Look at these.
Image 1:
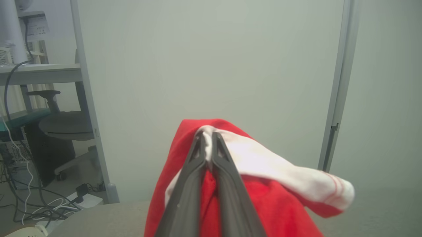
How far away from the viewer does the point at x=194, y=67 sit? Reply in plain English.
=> The point at x=194, y=67 sits about 601 millimetres away.
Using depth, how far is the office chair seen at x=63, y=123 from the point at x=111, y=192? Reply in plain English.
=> ~625 millimetres
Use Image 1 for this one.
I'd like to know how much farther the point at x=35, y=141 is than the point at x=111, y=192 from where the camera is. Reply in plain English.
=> by 264 millimetres
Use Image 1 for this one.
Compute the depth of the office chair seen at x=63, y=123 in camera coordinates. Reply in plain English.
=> Maybe 981 millimetres.
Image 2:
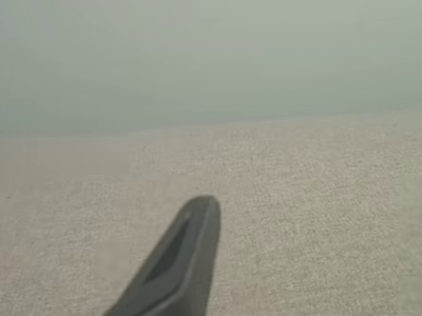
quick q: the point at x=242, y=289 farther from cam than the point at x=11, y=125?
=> No.
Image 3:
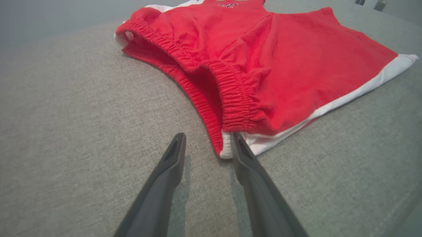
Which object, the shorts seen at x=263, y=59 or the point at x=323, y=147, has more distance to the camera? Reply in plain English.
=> The shorts seen at x=263, y=59 is further away.
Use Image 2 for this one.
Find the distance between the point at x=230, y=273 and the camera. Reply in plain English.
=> 286 millimetres from the camera.
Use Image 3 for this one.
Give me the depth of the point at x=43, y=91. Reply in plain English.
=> Around 152 millimetres.
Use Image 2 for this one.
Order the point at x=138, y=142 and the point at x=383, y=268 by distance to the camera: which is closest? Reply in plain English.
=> That would be the point at x=383, y=268.
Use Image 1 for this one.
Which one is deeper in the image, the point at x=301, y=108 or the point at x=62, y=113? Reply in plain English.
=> The point at x=62, y=113 is farther.
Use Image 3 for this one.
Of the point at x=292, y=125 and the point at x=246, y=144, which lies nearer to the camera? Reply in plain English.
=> The point at x=246, y=144, I think.
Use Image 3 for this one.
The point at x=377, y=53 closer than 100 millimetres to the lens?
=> No.
